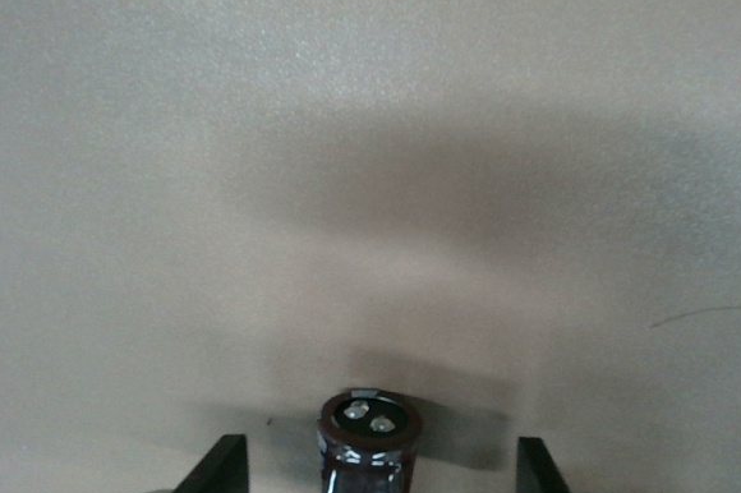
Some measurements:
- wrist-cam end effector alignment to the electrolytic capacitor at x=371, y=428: 1 millimetre to the left; 23 millimetres up
